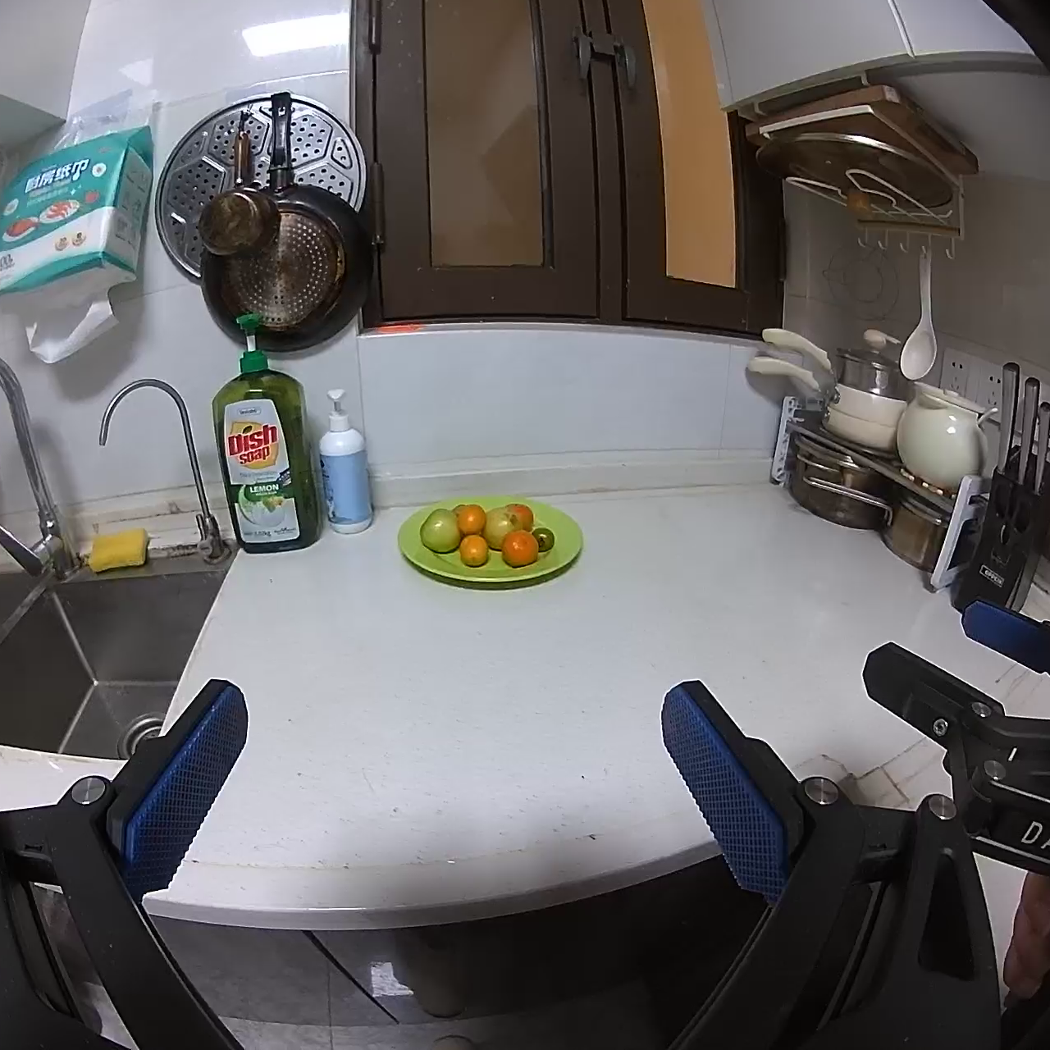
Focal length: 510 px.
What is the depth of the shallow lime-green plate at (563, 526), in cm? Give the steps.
Actual span ≈ 21.9 cm
Edges: (398, 540), (582, 540)
Span in the image = 582 - 398 = 184 px
Depth = focal length · actual span / span in the image = 510 · 21.9 / 184 = 60.7 cm
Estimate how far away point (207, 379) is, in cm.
62.0
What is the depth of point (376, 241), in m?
0.616
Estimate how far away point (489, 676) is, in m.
0.413
